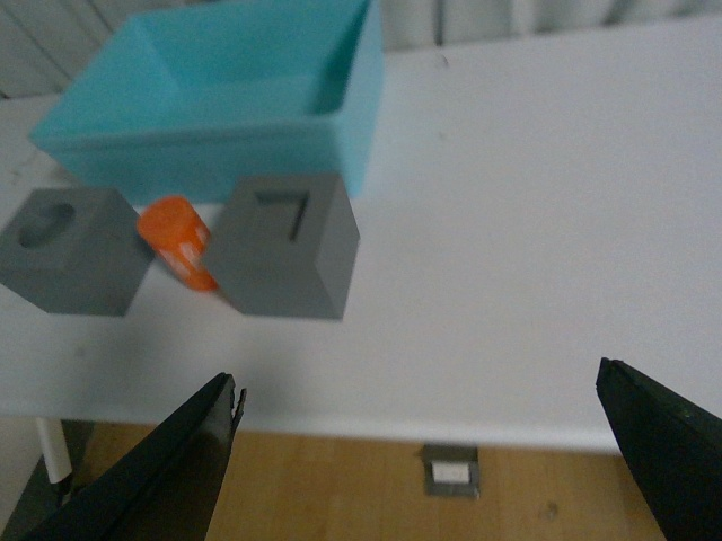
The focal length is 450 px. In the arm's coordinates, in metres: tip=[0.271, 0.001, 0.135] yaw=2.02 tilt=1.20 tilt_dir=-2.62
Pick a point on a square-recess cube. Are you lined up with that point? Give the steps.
Square-recess cube: pixel (283, 247)
Where the gripper would land if it went straight down: (438, 537)
Gap right in the picture ~ -0.089 m
Gap up in the picture ~ 0.170 m
Picture right, in the arm's axes = (cos(yaw), sin(yaw)) = (cos(2.02), sin(2.02)) = (-0.434, 0.901)
Picture up, in the arm's axes = (-sin(yaw), cos(yaw)) = (-0.901, -0.434)
Move = gap right * picture right + gap up * picture up = -0.089 * (-0.434, 0.901) + 0.170 * (-0.901, -0.434) = (-0.115, -0.154) m
Goal = tip + move = (0.271, 0.001) + (-0.115, -0.154) = (0.156, -0.153) m
Length of the move = sqrt((-0.115)**2 + (-0.154)**2) = 0.192 m
Lined up (within 0.02 m)? 0.192 >= 0.02, so no
